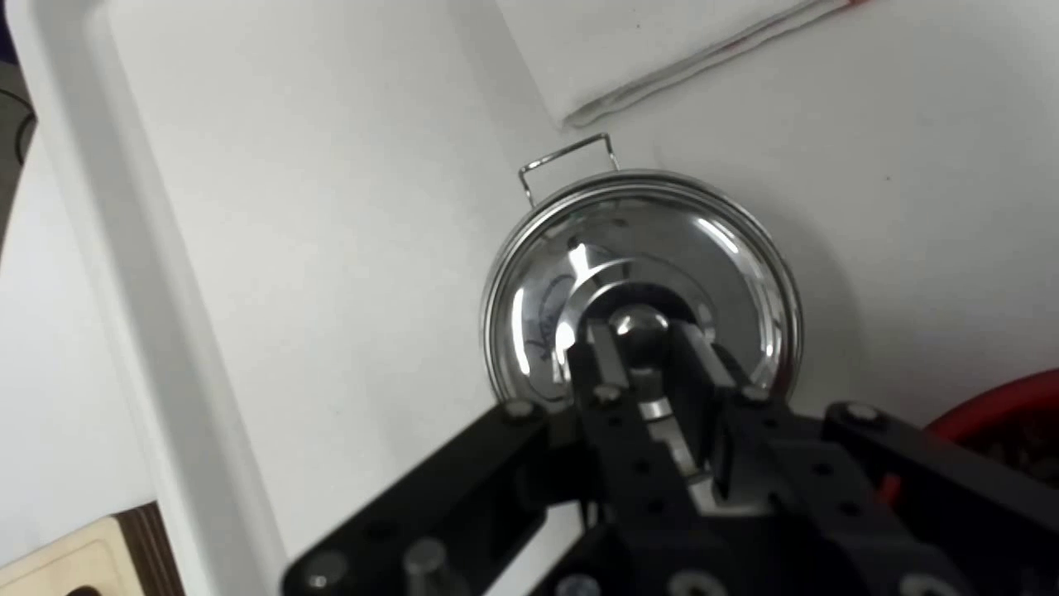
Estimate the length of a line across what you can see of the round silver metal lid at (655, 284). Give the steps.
Physical span ≈ 9.9 cm
Edges: (484, 294), (791, 277)
Span in the image = √((791 − 484)² + (294 − 277)²) = 307 px
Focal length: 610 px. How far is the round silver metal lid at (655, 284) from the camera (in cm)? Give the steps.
Depth = focal length × physical span / span in the image = 610 × 9.9 / 307 = 19.7 cm
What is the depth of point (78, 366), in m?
0.268
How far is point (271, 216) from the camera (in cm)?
25.7
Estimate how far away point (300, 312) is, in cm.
25.2
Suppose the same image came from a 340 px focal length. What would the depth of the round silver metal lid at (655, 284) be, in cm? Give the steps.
Depth = focal length × physical span / span in the image = 340 × 9.9 / 307 = 11.0 cm
